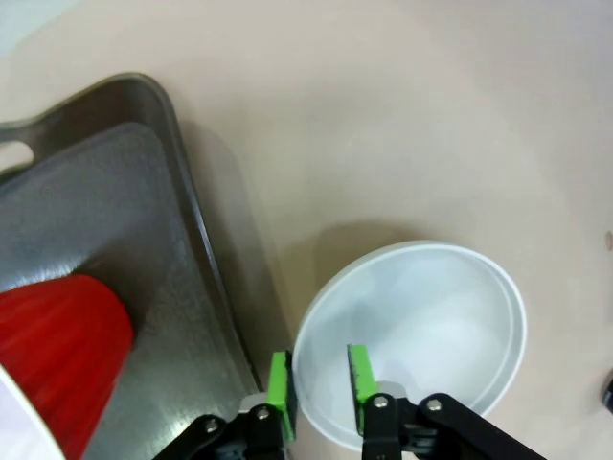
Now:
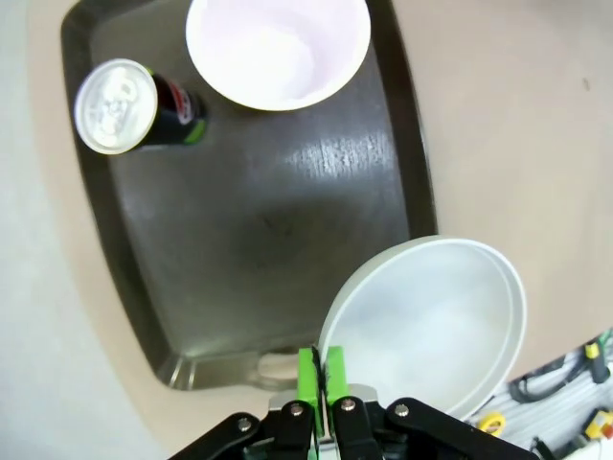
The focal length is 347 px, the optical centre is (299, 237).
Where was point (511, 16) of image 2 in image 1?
[507, 154]
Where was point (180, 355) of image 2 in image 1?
out of view
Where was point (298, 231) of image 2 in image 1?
out of view
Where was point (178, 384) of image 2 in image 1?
out of view
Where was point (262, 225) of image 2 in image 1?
out of view
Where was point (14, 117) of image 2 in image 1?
out of view
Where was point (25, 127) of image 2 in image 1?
out of view
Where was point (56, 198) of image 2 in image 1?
out of view
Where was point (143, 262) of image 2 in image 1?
out of view
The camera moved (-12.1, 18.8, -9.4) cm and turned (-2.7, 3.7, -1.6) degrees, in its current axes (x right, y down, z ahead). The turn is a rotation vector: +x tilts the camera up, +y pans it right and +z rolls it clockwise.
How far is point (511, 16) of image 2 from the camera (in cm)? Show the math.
Match in image 1: (507, 154)
Lens distortion: too large to triangulate
Depth ≈ 27.4 cm
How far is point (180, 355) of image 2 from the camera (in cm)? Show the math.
Match in image 1: out of view, so can't triangulate
Depth ≈ 33.0 cm
